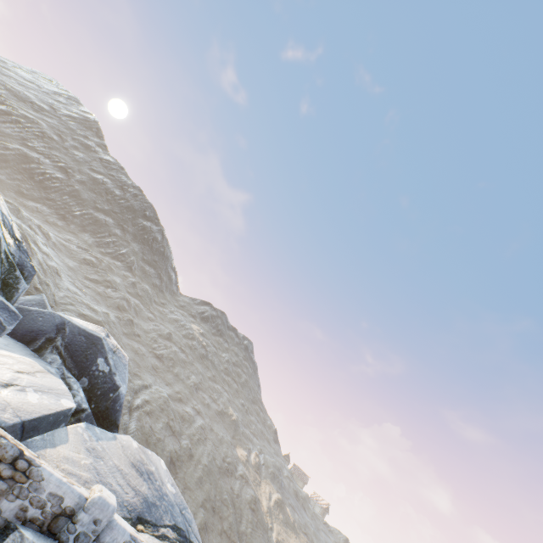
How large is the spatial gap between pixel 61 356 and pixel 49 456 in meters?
6.84

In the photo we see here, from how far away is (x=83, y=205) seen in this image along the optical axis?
6856cm

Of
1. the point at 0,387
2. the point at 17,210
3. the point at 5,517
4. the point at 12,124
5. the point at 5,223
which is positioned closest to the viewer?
the point at 5,517

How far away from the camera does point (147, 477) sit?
12016 millimetres

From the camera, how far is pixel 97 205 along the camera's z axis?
73.3 m

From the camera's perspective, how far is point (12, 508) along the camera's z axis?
5.81 meters

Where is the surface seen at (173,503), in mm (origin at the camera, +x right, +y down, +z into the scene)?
(-4627, 10957, 12820)

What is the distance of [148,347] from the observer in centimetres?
5116

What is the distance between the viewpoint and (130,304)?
5616 cm

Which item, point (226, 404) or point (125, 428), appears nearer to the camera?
point (125, 428)

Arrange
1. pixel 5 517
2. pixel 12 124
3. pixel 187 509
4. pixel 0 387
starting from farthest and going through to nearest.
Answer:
pixel 12 124, pixel 187 509, pixel 0 387, pixel 5 517

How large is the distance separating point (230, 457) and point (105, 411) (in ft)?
131

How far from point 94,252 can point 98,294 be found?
20.8 meters

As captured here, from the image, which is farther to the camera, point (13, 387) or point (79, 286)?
point (79, 286)

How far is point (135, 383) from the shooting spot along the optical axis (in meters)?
35.9

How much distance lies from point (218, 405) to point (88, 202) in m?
60.6

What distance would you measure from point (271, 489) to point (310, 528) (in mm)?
13735

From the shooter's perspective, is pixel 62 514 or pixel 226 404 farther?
pixel 226 404

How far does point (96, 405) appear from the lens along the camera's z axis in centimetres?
1400

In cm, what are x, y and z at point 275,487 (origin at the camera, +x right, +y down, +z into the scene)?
(76, 4300, 5406)

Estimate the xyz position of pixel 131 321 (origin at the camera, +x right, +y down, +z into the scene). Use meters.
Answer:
(-25.92, 9.32, 50.12)

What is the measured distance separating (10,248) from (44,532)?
10.5 m

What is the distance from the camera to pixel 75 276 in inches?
1807
